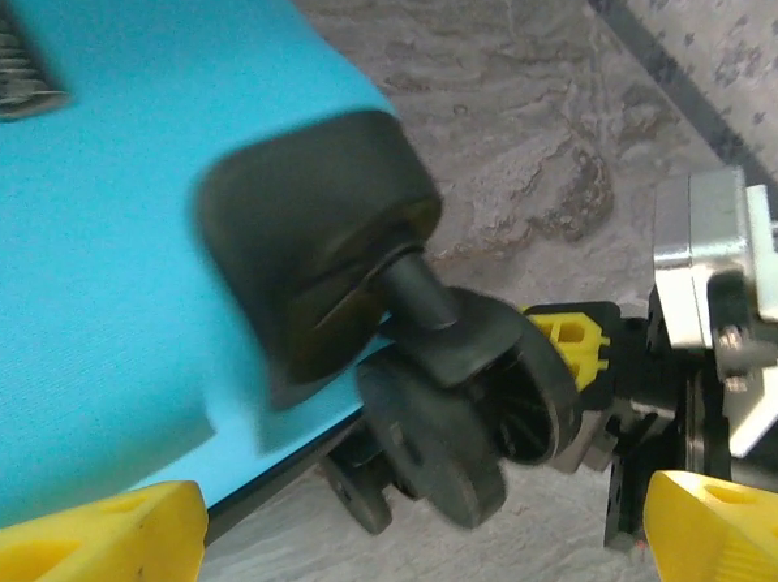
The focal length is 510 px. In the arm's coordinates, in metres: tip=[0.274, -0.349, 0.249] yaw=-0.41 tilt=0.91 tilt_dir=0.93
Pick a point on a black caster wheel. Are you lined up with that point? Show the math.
Black caster wheel: at (429, 431)
Spot straight below the gripper: (308, 530)
Offset right in the picture ≈ 0.013 m
Offset up in the picture ≈ 0.021 m
Picture right, in the arm's axes = (cos(yaw), sin(yaw)) = (cos(-0.41), sin(-0.41)) = (0.917, -0.399)
Picture up, in the arm's axes = (-sin(yaw), cos(yaw)) = (0.399, 0.917)
Move = offset right * picture right + offset up * picture up = 0.013 * (0.917, -0.399) + 0.021 * (0.399, 0.917) = (0.020, 0.014) m
Goal = tip + move = (0.274, -0.349) + (0.020, 0.014) = (0.294, -0.335) m
Distance to move = sqrt(0.020^2 + 0.014^2) = 0.024 m
Lined up (within 0.02 m)? 0.024 >= 0.02, so no
